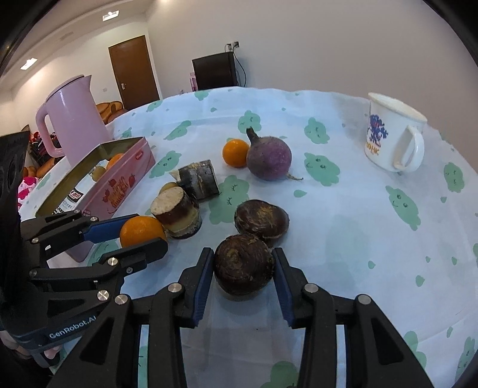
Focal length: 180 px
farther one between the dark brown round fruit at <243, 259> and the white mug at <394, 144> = The white mug.
